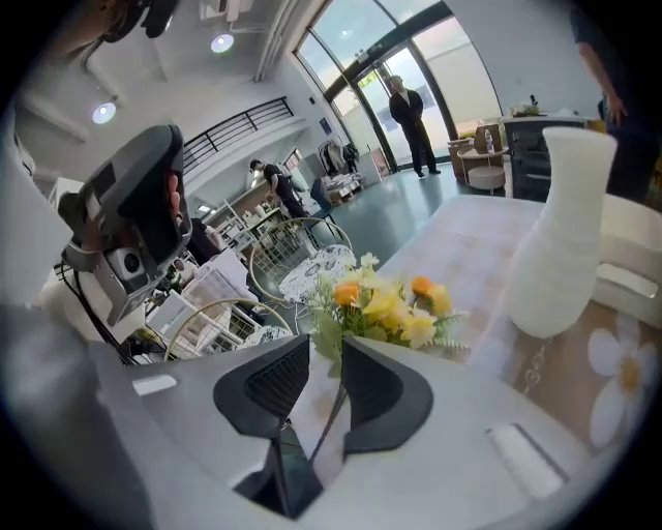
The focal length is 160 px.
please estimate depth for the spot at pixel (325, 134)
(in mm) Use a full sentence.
From the viewpoint of this photo, the spot at pixel (325, 134) is 3747 mm away.
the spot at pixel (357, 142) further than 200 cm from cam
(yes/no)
Yes.
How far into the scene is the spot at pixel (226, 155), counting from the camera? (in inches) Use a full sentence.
In camera coordinates, the spot at pixel (226, 155) has a depth of 126.6 in.
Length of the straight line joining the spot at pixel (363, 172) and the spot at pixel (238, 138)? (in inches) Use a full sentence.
The segment joining the spot at pixel (363, 172) and the spot at pixel (238, 138) has a length of 141.5 in.
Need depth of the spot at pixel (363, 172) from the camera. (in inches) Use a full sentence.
The distance from the camera to the spot at pixel (363, 172) is 139.7 in.
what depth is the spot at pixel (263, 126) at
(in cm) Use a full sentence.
The estimated depth of the spot at pixel (263, 126) from the camera is 355.4 cm.
